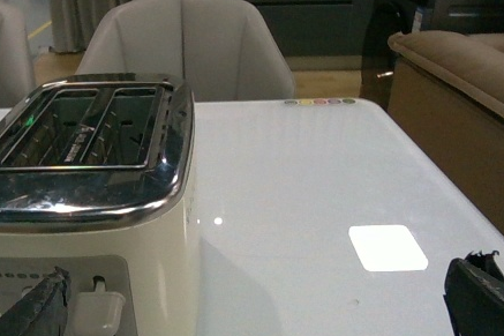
1. depth from camera for the toaster at (80, 236)
No need to be exact.
0.25 m.
2. By how much, and which way, is the toaster at (80, 236) off to the side of the gripper? No need to be exact.
0.07 m to the left.
